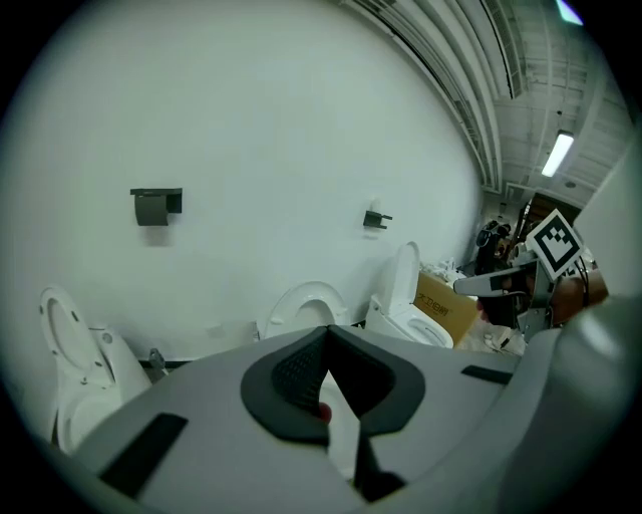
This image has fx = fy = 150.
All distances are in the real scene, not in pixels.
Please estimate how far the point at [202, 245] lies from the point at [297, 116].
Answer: 27.1 inches
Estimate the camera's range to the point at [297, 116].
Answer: 20.6 inches
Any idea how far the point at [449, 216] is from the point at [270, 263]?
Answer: 90.4 inches
